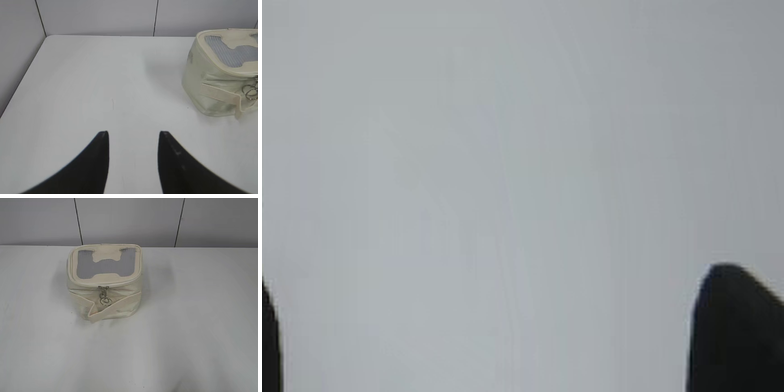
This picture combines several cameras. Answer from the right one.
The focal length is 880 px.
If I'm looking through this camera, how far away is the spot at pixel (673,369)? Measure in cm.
33.2 cm.
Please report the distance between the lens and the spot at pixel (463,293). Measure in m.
0.347 m or so.
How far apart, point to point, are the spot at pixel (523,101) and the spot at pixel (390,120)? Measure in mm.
60 mm
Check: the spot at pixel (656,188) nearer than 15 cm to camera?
no
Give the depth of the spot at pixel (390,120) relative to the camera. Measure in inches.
15.4 in from the camera.
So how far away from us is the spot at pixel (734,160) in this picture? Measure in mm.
Somewhere near 382 mm.
